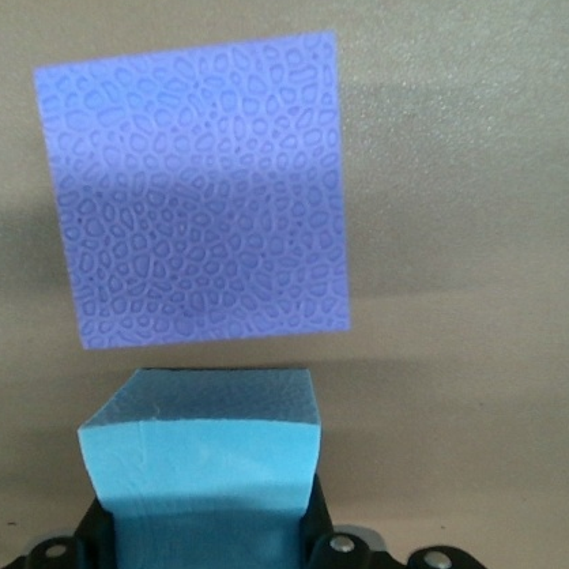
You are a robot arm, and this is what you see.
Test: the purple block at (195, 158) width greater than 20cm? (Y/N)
N.

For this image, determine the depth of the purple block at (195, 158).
16.3cm.

